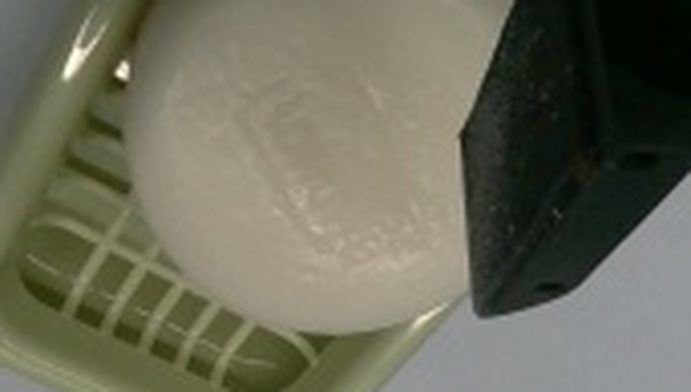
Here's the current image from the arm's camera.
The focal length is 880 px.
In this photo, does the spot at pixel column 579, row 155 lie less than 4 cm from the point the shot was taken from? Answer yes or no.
no
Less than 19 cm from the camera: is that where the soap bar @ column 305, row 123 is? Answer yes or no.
yes
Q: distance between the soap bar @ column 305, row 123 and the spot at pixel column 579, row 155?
6.1 cm
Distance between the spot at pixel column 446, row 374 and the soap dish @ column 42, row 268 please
10.2 cm
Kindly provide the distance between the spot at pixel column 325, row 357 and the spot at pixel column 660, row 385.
9.6 cm
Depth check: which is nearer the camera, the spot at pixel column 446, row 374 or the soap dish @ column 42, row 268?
the soap dish @ column 42, row 268
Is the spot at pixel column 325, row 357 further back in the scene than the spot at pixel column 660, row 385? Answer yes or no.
no
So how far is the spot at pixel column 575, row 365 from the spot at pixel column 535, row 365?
1.0 cm
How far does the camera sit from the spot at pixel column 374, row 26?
12.3 cm
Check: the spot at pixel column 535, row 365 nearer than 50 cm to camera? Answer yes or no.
yes
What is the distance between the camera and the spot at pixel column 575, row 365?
22.2 cm
